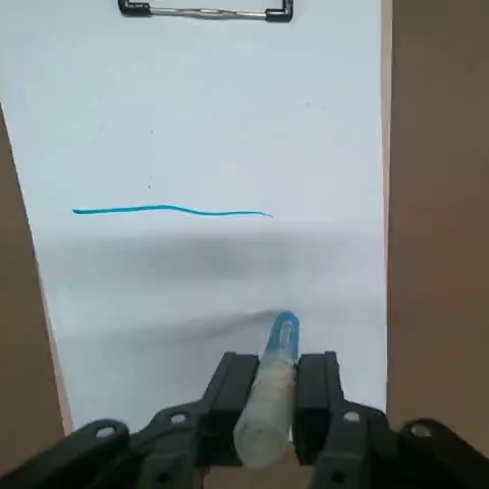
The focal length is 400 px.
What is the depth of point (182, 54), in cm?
22.3
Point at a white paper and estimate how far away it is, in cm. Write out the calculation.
Position in the image: (210, 131)
Endpoints: (27, 215), (383, 211)
Size in pixels = √((383 - 27)² + (215 - 211)²) = 356 px
Actual size ≈ 21.7 cm
Depth = focal length · actual size / size in pixels = 400 · 21.7 / 356 = 24.4 cm
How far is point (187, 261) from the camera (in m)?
0.247
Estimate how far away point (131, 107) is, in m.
0.223
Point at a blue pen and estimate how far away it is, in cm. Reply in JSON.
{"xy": [272, 381], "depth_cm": 12.4}
